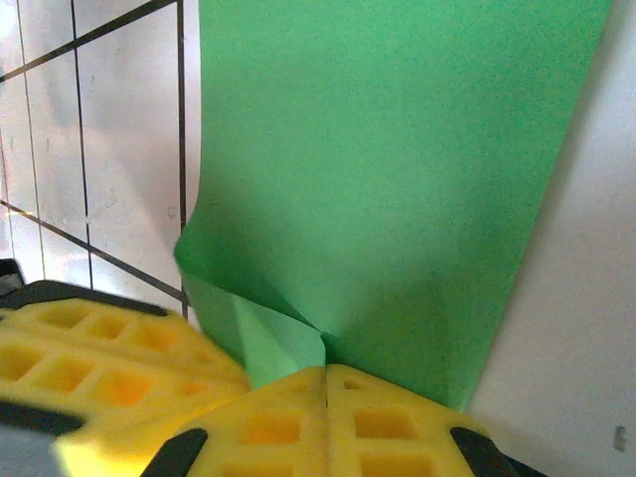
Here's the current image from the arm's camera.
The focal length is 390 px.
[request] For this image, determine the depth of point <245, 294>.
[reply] I'd say 11.3cm.
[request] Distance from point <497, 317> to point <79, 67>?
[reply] It's about 21.2cm.
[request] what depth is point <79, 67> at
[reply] About 18.7cm.
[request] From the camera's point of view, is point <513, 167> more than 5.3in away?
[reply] no
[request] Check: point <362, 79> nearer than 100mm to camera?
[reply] yes
